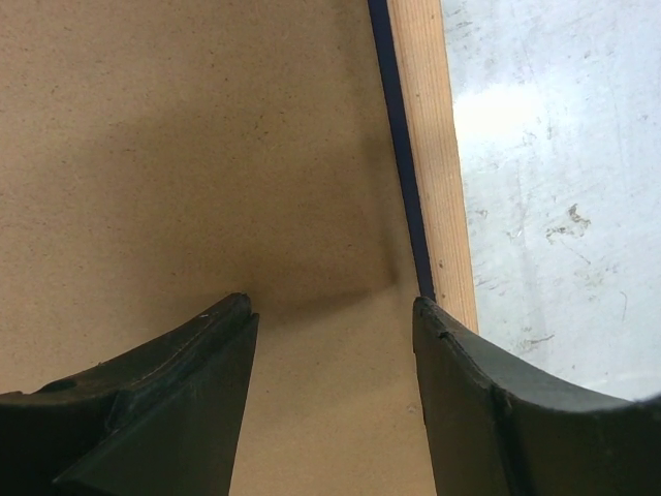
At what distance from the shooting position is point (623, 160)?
17.5cm

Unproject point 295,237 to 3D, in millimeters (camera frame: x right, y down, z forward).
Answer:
(-11, -4, 150)

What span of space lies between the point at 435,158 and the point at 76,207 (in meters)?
0.112

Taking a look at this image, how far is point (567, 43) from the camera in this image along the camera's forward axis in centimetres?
15.1

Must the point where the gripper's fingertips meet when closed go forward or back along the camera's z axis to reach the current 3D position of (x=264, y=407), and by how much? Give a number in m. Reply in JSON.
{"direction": "forward", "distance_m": 0.022}

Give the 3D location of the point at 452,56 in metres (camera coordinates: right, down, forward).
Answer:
(0.040, -0.062, 0.143)

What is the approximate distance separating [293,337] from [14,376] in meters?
0.089

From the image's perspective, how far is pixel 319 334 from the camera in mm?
166

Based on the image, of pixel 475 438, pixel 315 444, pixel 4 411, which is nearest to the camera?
pixel 4 411

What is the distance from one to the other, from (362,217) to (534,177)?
2.79 inches

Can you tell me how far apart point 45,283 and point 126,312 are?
0.078 ft

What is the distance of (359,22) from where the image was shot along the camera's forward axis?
131 mm

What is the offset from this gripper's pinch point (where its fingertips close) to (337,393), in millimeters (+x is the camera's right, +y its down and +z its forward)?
(2, 39, 29)

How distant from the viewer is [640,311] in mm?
213

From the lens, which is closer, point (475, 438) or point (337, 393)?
point (475, 438)

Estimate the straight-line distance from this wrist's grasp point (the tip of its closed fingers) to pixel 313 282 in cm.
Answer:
1.2

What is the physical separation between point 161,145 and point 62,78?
28 millimetres

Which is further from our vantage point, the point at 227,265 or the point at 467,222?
the point at 467,222

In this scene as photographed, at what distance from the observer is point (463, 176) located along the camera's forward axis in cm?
16.0

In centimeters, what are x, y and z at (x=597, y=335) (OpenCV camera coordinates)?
(13.1, 4.3, 21.2)

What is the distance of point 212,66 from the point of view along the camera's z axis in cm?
12.4

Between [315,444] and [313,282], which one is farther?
[315,444]

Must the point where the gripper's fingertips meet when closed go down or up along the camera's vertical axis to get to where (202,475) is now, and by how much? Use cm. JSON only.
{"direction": "down", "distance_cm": 3.1}

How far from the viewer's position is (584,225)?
7.23 inches

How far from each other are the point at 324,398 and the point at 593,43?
164 mm

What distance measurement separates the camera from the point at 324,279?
158 mm

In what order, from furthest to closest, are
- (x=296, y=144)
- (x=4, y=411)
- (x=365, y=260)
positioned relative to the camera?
1. (x=365, y=260)
2. (x=296, y=144)
3. (x=4, y=411)
